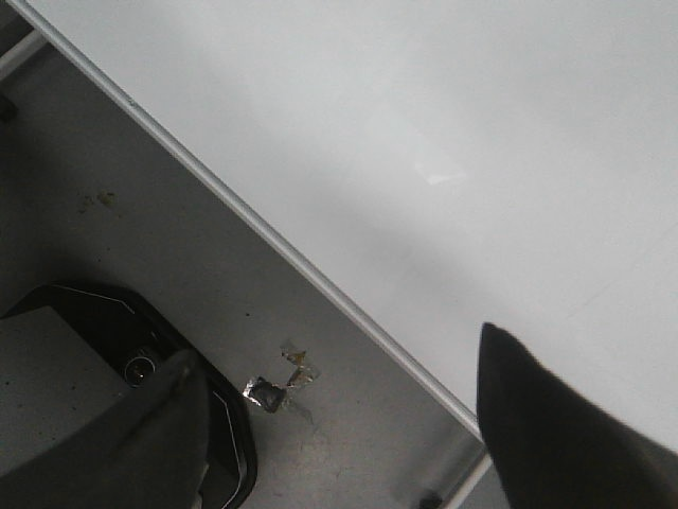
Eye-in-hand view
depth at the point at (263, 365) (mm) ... 1065
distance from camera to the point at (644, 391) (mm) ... 316
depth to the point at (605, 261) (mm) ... 287
